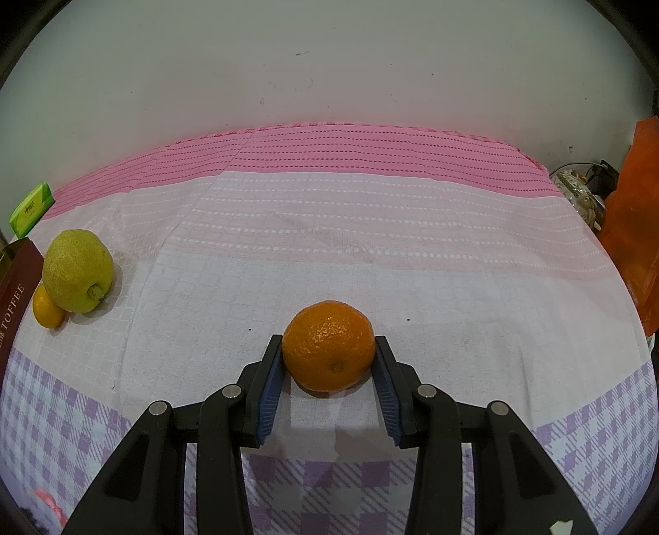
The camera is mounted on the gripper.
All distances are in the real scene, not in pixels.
The distance from the point at x=145, y=124 to the point at x=397, y=185 is 45.0 cm.
The point at x=145, y=124 sits 30.6 cm from the camera.
Between the point at x=397, y=185 and the point at x=529, y=305, the one lying at greater depth is the point at x=397, y=185.
Looking through the camera, the point at x=378, y=240 is about 19.4 cm away.
Taking depth into account, the point at x=133, y=381 and the point at x=215, y=138 are 38.4 cm apart.
